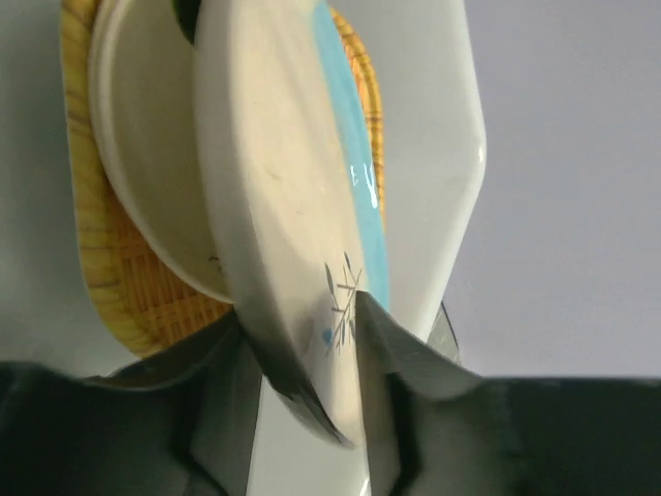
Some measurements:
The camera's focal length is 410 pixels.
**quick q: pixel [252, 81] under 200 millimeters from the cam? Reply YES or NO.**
YES.

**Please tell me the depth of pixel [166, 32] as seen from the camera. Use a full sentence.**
The distance from the camera to pixel [166, 32] comes out to 127 millimeters.

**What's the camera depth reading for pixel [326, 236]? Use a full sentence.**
By my estimate, pixel [326, 236] is 140 millimeters from the camera.

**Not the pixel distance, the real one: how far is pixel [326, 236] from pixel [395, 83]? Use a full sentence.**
A straight line from pixel [326, 236] to pixel [395, 83] would be 242 millimeters long.

